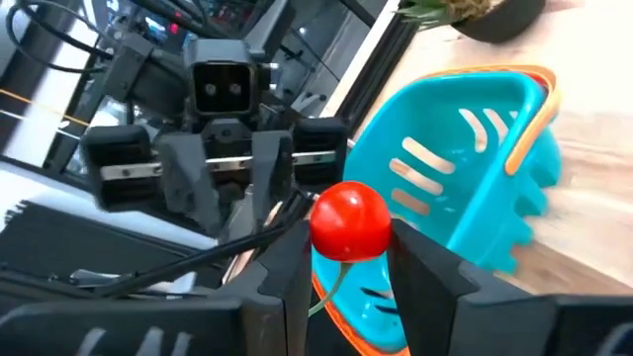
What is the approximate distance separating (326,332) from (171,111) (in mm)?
278

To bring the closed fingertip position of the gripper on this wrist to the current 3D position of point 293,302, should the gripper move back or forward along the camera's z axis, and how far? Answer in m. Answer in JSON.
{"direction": "back", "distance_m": 0.041}

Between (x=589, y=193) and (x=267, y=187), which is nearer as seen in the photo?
(x=267, y=187)

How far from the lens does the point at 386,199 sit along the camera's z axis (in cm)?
34.9

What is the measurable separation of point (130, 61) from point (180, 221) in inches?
123.40

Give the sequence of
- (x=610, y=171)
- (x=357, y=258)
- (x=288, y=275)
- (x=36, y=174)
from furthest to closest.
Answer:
(x=36, y=174)
(x=610, y=171)
(x=357, y=258)
(x=288, y=275)

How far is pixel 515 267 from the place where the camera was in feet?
0.81

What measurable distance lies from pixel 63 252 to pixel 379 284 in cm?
280.3

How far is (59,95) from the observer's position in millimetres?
2472

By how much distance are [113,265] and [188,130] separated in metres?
2.81

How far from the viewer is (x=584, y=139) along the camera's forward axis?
25.4 cm

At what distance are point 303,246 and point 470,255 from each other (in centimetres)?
14.8

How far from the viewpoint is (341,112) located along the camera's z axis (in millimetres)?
586

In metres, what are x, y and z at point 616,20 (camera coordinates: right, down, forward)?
(0.254, -0.137, 0.276)

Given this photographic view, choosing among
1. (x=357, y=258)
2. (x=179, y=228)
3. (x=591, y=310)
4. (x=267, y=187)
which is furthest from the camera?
(x=179, y=228)

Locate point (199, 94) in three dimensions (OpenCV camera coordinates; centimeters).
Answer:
(-8.5, -5.8, 21.9)

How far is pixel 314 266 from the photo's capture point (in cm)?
30.7

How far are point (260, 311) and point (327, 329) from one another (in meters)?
0.35

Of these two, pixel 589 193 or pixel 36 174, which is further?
pixel 36 174

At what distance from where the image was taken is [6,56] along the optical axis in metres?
2.22

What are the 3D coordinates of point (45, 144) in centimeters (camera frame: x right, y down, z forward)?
(-216.7, -26.4, 247.9)

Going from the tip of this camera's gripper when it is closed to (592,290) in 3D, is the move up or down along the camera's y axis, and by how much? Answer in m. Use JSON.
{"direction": "down", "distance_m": 0.054}

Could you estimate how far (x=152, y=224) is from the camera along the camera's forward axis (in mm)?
2917

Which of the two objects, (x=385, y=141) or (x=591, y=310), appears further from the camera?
(x=385, y=141)

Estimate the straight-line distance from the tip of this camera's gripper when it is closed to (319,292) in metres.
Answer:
0.21

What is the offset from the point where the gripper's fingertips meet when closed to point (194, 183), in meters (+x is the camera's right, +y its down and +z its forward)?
(-0.089, -0.016, 0.085)

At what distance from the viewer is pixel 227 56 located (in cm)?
22.1
